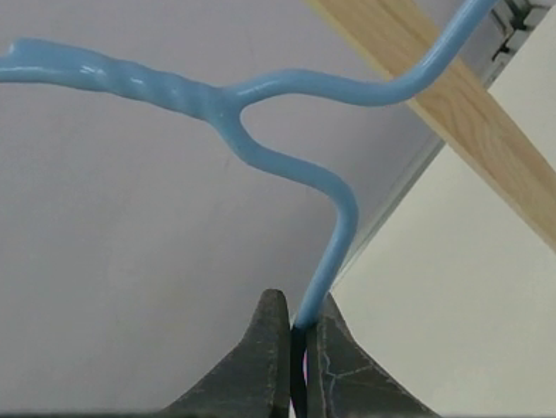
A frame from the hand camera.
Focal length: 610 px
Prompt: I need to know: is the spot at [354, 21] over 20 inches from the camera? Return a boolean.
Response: false

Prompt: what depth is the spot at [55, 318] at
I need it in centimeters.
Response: roughly 61.9 centimeters

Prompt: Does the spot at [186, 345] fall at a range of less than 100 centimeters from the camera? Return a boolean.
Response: true

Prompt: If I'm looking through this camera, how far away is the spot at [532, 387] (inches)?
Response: roughly 17.0 inches

